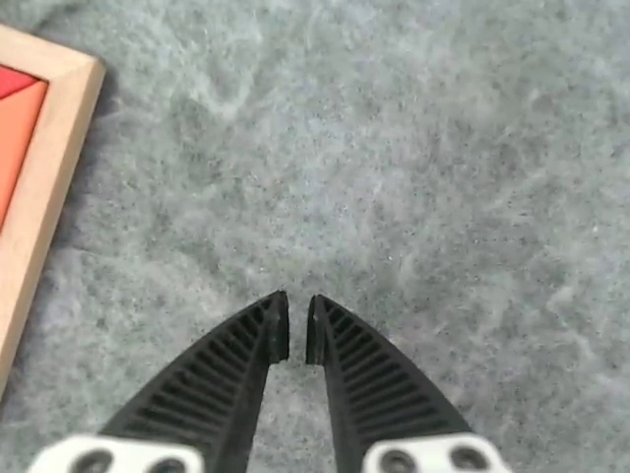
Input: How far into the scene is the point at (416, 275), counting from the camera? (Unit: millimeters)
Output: 150 mm
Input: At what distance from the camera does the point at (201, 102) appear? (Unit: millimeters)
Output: 139 mm
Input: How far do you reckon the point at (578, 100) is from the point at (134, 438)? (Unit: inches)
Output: 6.7 in
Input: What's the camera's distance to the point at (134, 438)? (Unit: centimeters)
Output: 7.6 cm
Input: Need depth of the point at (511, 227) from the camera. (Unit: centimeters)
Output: 15.4 cm
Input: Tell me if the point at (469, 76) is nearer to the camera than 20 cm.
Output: Yes
